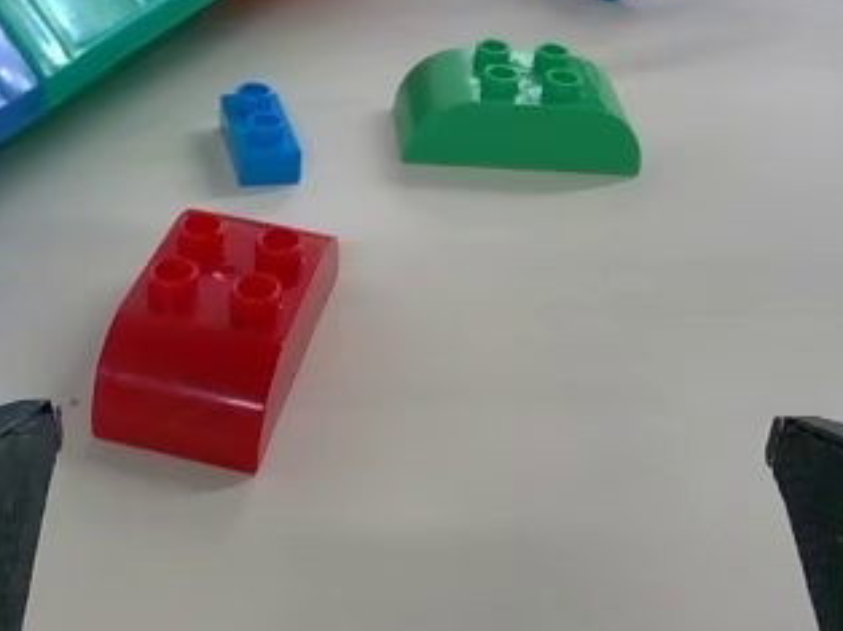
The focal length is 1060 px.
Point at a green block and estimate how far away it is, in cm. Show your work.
Location: (476, 106)
Edge pixels: (398, 99), (621, 111)
Size in the image = sqrt((621 - 398)^2 + (111 - 99)^2) = 223 px
Physical size: about 5.7 cm
Depth = focal length * physical size / size in the image = 1060 * 5.7 / 223 = 27.1 cm
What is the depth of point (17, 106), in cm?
22.5
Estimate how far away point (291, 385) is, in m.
0.207
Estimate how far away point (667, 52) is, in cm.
33.5
